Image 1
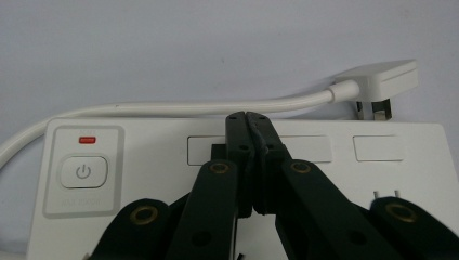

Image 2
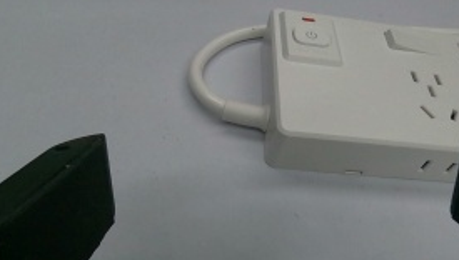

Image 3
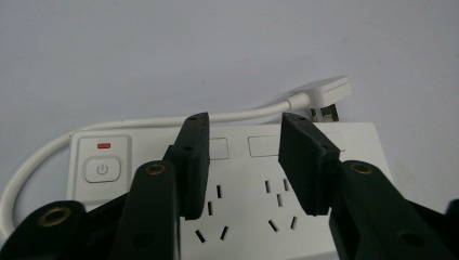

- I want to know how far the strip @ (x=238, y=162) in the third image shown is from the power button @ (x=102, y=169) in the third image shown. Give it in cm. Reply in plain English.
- The straight-line distance between the strip @ (x=238, y=162) in the third image shown and the power button @ (x=102, y=169) in the third image shown is 8.0 cm.
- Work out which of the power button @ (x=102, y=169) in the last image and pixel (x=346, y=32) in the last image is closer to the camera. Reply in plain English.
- Between pixel (x=346, y=32) in the last image and the power button @ (x=102, y=169) in the last image, the nearer to the camera turns out to be the power button @ (x=102, y=169) in the last image.
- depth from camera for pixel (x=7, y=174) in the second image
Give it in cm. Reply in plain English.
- The depth at pixel (x=7, y=174) in the second image is 15.1 cm.
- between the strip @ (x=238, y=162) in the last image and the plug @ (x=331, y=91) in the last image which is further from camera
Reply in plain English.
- Comparing the plug @ (x=331, y=91) in the last image and the strip @ (x=238, y=162) in the last image, the more distant object is the plug.
